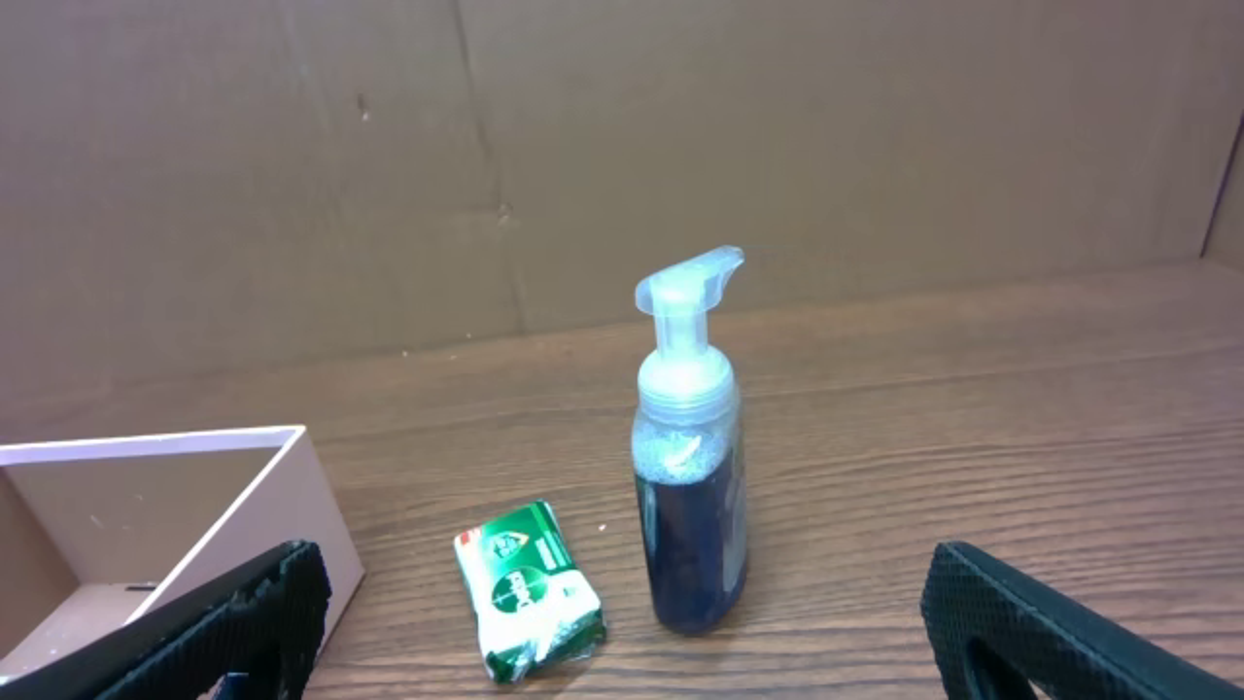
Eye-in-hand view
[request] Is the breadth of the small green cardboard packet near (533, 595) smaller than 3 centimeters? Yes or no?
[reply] no
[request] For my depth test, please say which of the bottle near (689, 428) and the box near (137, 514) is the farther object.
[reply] box
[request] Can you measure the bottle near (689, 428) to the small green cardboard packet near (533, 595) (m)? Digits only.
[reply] 0.114
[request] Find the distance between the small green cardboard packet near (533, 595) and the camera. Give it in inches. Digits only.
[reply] 11.8
